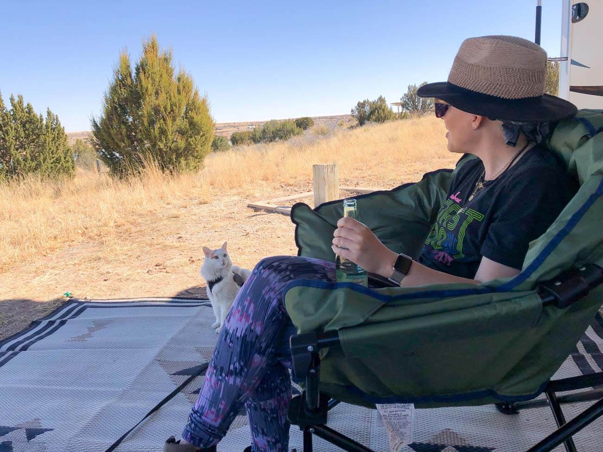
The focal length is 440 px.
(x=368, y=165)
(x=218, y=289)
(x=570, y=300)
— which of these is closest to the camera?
(x=570, y=300)

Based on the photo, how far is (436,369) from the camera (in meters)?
1.03

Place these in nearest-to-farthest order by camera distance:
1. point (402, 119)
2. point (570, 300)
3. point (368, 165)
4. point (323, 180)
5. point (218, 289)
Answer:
point (570, 300), point (218, 289), point (323, 180), point (368, 165), point (402, 119)

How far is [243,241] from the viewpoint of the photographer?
516cm

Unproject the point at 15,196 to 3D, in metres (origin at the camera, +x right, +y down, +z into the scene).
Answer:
(-5.55, -0.58, 8.45)

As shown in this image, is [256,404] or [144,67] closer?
[256,404]

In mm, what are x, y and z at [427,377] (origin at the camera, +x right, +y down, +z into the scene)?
(304, 364, 1047)

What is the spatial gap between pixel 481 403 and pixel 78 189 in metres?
9.79

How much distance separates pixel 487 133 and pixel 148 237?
505cm

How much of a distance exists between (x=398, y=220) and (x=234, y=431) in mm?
1182

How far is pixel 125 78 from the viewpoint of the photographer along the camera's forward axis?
10000 mm

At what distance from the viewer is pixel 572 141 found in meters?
1.32

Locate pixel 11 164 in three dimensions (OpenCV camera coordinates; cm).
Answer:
(-701, -148, 1055)

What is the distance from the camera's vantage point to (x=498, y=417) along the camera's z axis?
72.5 inches

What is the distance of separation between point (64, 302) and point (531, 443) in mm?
3473

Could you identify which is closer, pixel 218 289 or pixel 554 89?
pixel 218 289

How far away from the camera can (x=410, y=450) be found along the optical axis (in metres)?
1.69

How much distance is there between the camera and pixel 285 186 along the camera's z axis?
819cm

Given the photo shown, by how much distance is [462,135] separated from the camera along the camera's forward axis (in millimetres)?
1454

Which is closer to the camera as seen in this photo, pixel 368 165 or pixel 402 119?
pixel 368 165

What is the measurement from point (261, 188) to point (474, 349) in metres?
7.34

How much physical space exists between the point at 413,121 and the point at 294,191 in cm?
1090

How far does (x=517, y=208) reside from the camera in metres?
1.23
